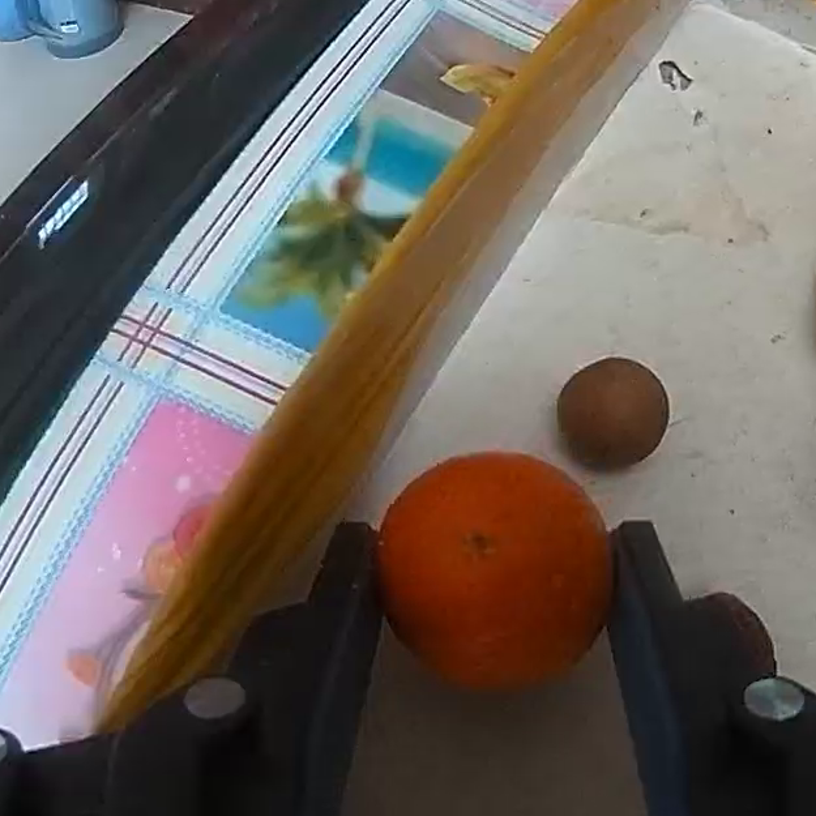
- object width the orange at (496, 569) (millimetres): 31
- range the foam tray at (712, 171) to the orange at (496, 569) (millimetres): 145
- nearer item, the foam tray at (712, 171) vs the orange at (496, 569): orange
